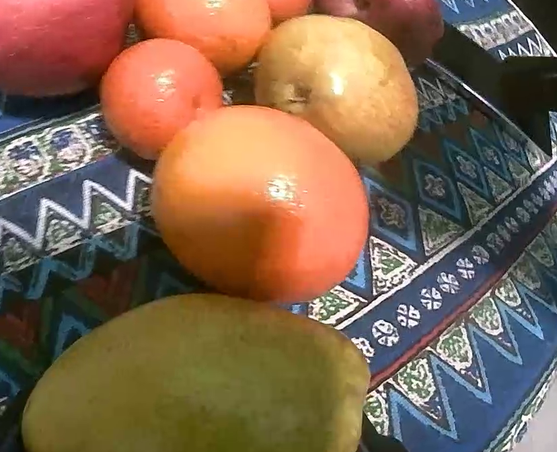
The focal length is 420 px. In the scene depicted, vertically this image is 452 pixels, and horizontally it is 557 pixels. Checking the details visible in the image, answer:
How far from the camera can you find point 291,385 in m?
0.074

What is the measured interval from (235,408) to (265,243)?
0.046m

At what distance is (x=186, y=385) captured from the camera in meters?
0.068

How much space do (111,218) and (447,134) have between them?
19.7 centimetres

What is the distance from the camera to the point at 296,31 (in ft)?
0.468

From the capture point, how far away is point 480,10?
0.318 meters

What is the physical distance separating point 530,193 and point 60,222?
26.3 cm

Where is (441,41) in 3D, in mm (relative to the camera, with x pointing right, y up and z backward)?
(126, 137, -268)

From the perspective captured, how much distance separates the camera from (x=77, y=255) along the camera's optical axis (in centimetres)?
13.2

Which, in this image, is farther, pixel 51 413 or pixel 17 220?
pixel 17 220

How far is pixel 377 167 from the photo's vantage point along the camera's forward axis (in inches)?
7.96

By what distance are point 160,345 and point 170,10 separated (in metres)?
0.129

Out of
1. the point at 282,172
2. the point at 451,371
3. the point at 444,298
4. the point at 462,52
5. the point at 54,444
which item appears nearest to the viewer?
the point at 54,444

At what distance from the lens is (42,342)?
0.113m

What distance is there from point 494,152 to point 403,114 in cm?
13.5

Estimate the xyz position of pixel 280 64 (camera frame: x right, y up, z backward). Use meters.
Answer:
(0.003, 0.058, -0.142)

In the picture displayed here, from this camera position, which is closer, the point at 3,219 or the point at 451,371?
the point at 3,219

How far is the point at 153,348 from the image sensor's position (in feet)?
0.240

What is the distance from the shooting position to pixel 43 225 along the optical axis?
13.2 cm

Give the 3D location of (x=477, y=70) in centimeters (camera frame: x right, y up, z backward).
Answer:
(15.2, 11.7, -26.7)

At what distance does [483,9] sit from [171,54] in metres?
0.337

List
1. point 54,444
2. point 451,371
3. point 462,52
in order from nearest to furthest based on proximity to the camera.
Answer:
1. point 54,444
2. point 451,371
3. point 462,52

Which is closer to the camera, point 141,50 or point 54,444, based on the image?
point 54,444
